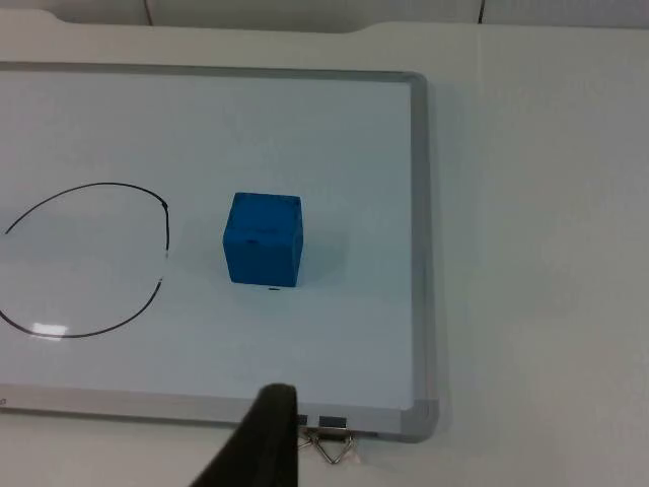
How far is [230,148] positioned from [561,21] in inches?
16.27

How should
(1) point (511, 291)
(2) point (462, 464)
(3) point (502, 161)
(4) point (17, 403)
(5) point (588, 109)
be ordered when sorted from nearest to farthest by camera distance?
(2) point (462, 464), (4) point (17, 403), (1) point (511, 291), (3) point (502, 161), (5) point (588, 109)

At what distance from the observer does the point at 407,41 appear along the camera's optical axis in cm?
67.7

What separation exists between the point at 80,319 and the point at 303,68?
0.35 metres

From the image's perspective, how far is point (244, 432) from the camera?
0.315 feet

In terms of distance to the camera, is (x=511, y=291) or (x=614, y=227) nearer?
(x=511, y=291)

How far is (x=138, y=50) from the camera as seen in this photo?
68.6cm

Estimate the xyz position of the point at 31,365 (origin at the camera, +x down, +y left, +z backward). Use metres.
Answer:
(0.072, 0.201, -0.430)

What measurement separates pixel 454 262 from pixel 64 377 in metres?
0.29

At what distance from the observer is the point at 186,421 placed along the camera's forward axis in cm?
40.4

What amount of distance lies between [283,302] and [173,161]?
0.19m

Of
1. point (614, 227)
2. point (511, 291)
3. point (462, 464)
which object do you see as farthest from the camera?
point (614, 227)

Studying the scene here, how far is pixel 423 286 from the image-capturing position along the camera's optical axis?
18.16 inches

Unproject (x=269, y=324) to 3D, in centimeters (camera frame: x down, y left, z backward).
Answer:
(4.5, 3.9, -44.3)

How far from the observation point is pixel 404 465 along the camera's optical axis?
0.38 m

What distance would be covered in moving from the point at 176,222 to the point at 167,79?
20.5 cm

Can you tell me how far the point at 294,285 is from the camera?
0.46 metres

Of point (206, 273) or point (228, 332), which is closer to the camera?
point (228, 332)

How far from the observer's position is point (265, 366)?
0.42 meters

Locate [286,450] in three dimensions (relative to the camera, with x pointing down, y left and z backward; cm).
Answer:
(2.9, 0.6, -9.4)

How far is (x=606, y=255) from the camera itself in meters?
0.48

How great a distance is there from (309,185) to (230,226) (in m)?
0.12

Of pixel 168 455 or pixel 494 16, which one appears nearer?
pixel 168 455
